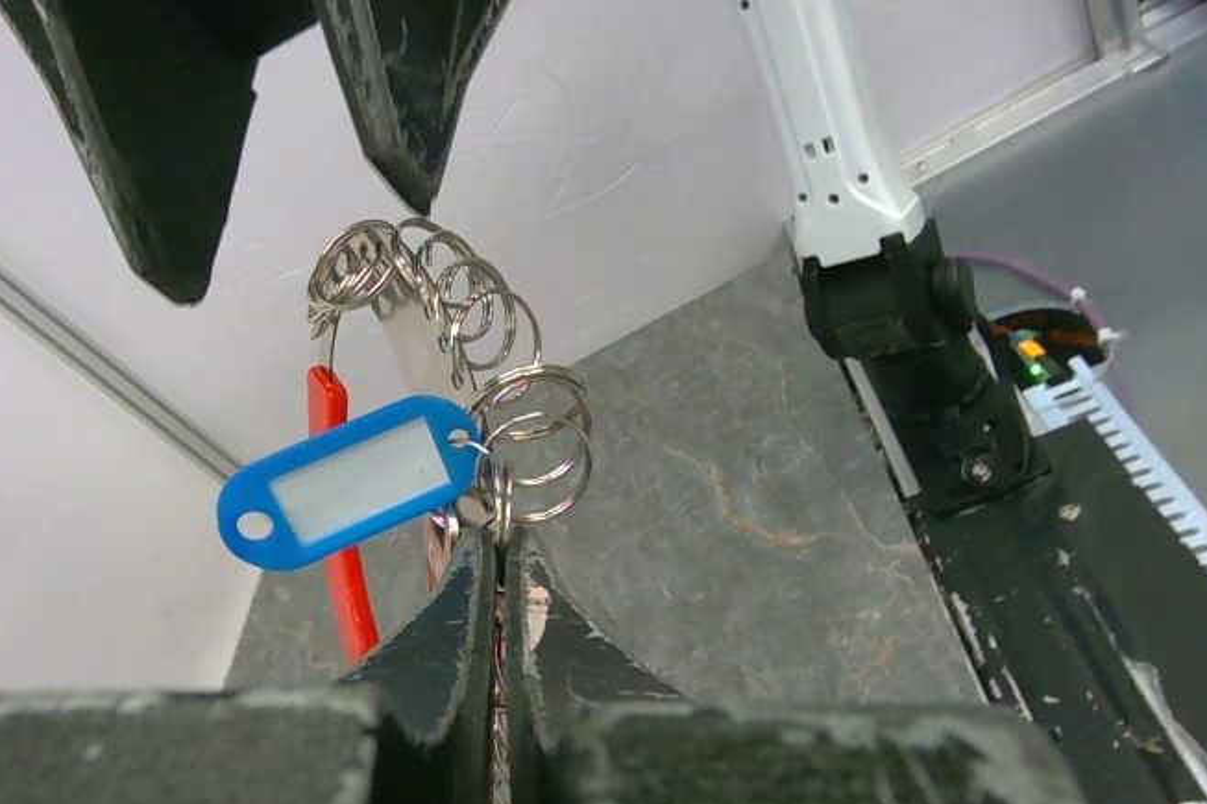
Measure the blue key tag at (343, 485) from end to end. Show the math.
Physical size: about 4.9 cm
Endpoints: (222, 538), (475, 429)
Apparent size = sqrt((475 - 222)^2 + (538 - 429)^2) = 275 px
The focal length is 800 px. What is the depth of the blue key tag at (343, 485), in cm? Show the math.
Distance = focal length * physical size / apparent size = 800 * 4.9 / 275 = 14.3 cm
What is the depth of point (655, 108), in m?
0.724
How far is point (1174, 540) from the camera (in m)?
0.405
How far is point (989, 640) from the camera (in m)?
0.431
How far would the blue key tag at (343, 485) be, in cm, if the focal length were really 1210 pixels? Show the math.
Distance = focal length * physical size / apparent size = 1210 * 4.9 / 275 = 21.6 cm
